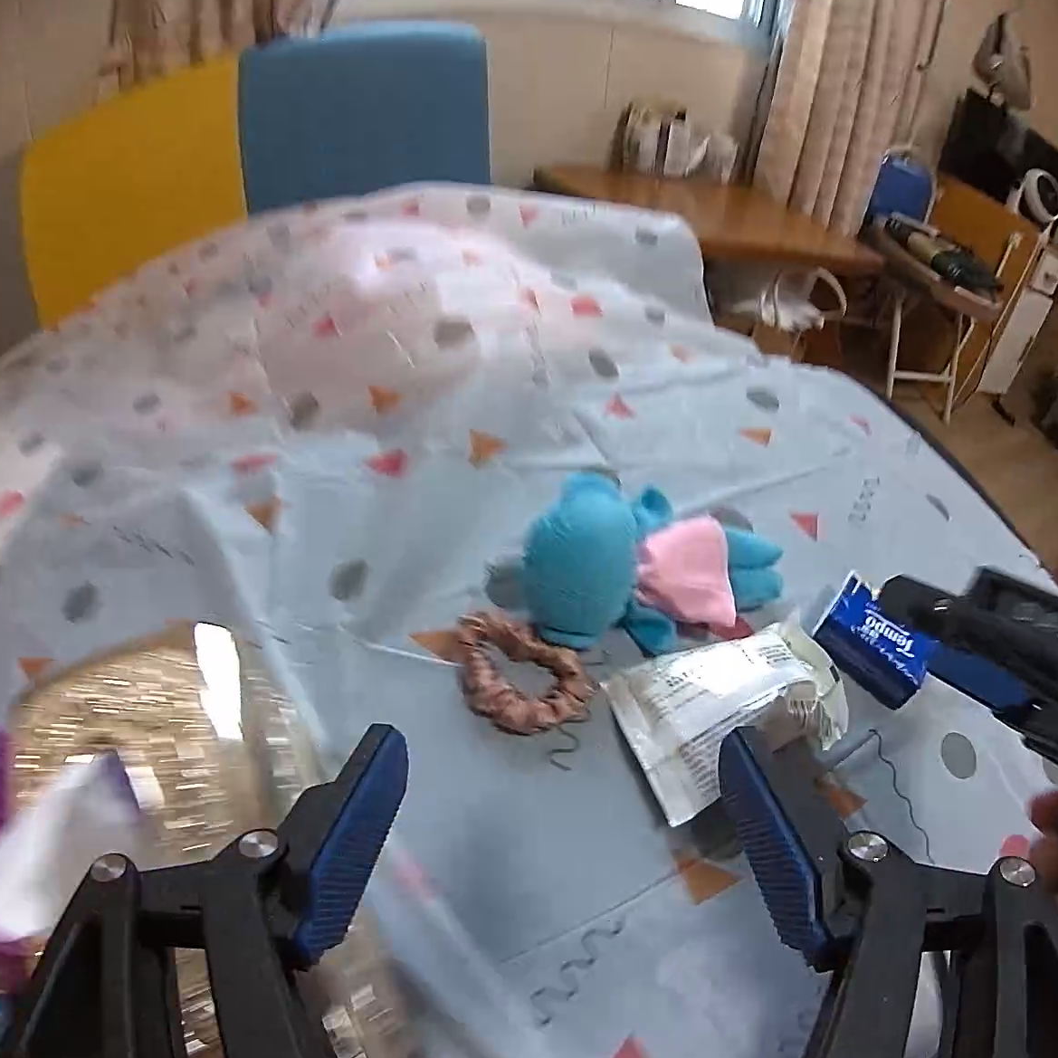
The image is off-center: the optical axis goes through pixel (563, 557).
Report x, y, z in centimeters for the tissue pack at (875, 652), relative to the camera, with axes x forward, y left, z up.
[28.2, -18.1, -4.0]
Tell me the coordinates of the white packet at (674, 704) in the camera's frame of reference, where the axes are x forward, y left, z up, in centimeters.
[26.1, -5.5, -5.9]
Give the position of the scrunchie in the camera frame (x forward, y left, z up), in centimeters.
[26.5, 3.5, -5.3]
